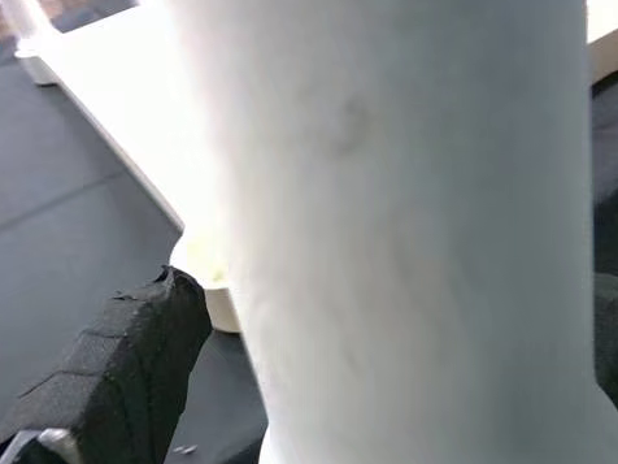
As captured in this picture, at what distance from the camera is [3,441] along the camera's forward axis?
0.06 meters

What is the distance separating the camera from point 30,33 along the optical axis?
0.61 m

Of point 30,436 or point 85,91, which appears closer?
point 30,436

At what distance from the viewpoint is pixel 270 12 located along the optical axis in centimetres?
6.2

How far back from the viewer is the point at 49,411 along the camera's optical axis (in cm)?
6.3

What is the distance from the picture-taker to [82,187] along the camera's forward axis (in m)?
0.41

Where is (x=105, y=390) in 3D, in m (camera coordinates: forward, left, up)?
(0.068, 0.025, -0.020)

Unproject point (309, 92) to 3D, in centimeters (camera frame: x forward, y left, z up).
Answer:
(6.1, 0.0, 1.6)

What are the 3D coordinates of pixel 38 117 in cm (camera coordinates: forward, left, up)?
(55.3, 27.2, 11.5)

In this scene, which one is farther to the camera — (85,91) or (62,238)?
(85,91)

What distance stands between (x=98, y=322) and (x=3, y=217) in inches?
15.30

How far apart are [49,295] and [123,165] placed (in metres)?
0.13

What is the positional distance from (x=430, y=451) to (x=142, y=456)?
4.1 centimetres

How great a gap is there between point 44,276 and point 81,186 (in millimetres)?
98

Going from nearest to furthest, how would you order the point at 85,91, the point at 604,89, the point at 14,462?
1. the point at 14,462
2. the point at 604,89
3. the point at 85,91

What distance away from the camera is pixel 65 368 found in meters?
0.07

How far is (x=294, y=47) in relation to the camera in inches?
2.41

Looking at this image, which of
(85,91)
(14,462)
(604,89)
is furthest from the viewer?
(85,91)

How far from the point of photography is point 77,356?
0.07m

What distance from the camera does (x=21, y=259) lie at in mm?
362

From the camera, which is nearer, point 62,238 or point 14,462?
point 14,462

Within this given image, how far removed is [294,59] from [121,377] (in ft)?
0.15
